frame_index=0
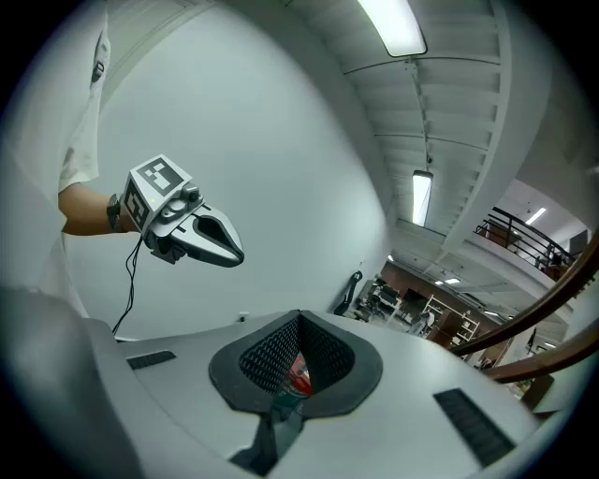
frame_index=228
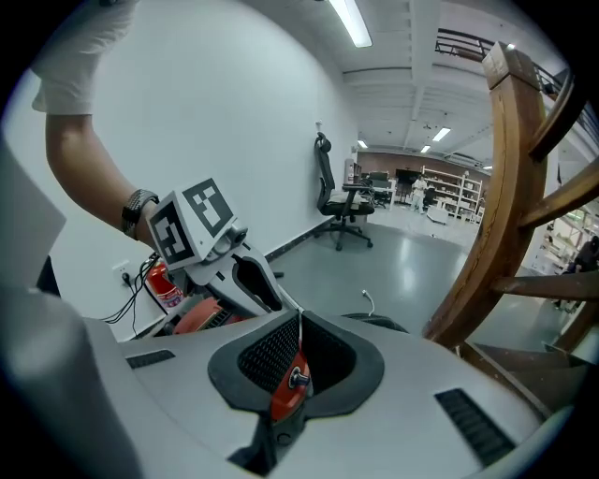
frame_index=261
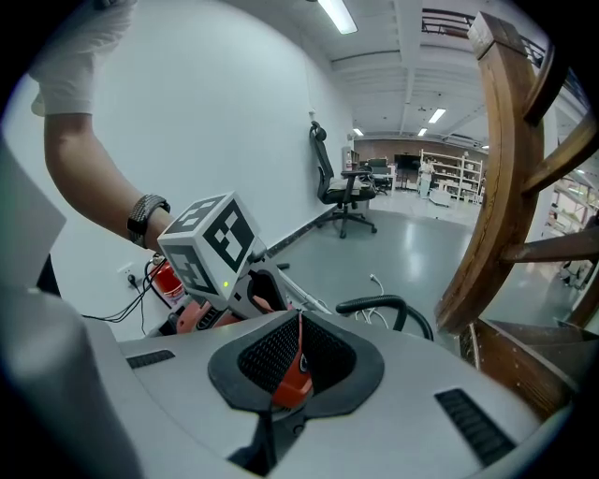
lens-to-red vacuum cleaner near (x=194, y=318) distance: 0.21 m
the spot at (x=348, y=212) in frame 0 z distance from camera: 1.43 m
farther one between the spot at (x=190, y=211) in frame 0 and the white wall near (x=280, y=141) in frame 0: the white wall near (x=280, y=141) in frame 0
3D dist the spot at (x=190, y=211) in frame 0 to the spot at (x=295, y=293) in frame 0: 1.34 m
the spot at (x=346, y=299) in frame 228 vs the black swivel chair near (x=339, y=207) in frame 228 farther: the black swivel chair near (x=339, y=207) in frame 228
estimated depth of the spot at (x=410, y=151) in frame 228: 4.40 m
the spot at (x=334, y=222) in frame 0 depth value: 1.33 m
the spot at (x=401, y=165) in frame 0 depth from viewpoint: 1.40 m
